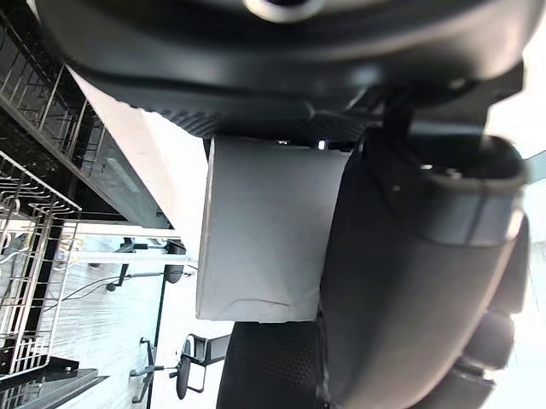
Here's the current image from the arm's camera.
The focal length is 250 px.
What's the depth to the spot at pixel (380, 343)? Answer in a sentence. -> Looking through the camera, the spot at pixel (380, 343) is about 0.055 m away.
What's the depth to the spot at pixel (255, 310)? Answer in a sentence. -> Looking through the camera, the spot at pixel (255, 310) is about 0.078 m away.
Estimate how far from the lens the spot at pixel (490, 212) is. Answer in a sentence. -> The camera's distance to the spot at pixel (490, 212) comes out to 0.041 m.
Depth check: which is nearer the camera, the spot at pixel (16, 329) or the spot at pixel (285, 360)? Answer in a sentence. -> From the camera's viewpoint, the closer of the spot at pixel (16, 329) and the spot at pixel (285, 360) is the spot at pixel (285, 360).
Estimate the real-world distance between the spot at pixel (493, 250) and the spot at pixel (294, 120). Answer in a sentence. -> The Euclidean distance from the spot at pixel (493, 250) to the spot at pixel (294, 120) measures 0.049 m.
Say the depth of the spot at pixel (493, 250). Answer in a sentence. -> Looking through the camera, the spot at pixel (493, 250) is about 0.044 m away.
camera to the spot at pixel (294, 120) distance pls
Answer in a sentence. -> The depth of the spot at pixel (294, 120) is 0.064 m.
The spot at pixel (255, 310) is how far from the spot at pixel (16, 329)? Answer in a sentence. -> The distance from the spot at pixel (16, 329) to the spot at pixel (255, 310) is 0.670 m.
